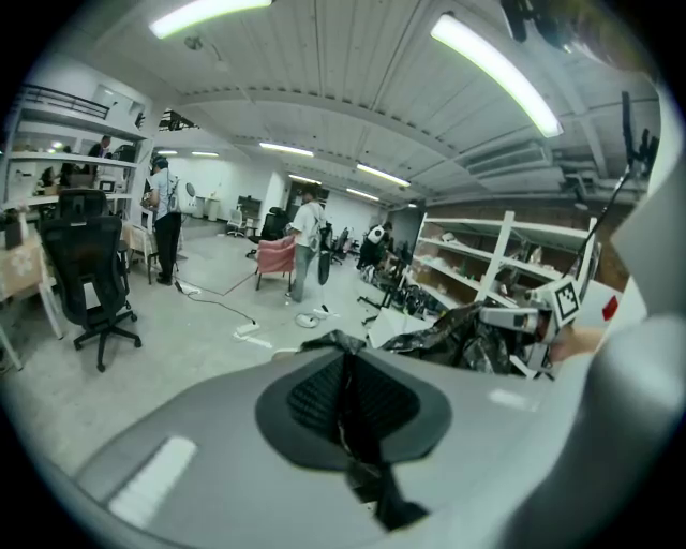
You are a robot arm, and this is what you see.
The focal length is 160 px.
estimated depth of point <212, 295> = 1.666 meters.
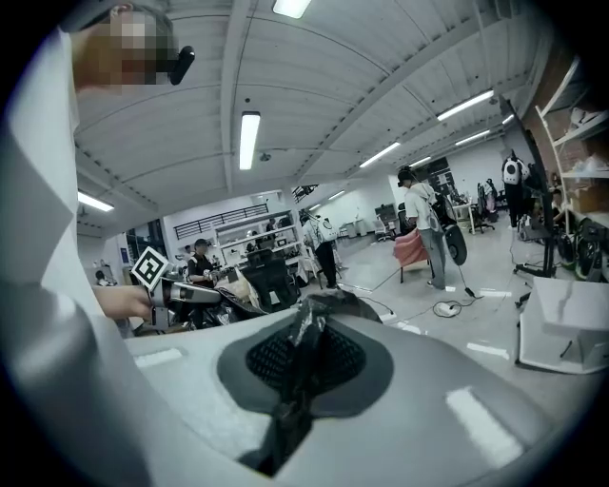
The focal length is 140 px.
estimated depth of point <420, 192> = 1.334 meters.
